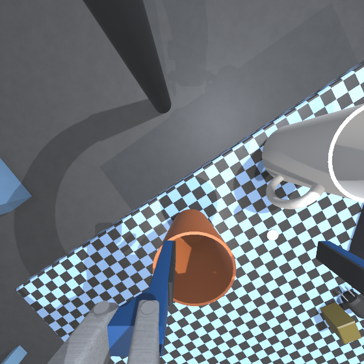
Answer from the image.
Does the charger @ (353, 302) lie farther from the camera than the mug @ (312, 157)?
Yes
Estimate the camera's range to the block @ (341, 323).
In this image, the depth of the block @ (341, 323) is roughly 25.0cm.
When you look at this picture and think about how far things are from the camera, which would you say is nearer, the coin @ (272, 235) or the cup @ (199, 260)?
When the coin @ (272, 235) and the cup @ (199, 260) are compared by distance to the camera, the closer is the cup.
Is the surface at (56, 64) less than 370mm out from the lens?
No
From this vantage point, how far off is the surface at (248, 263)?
From where the picture was taken, the surface at (248, 263) is about 26.8cm away.
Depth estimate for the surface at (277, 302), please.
Measured from the camera, the surface at (277, 302) is 28.0cm away.
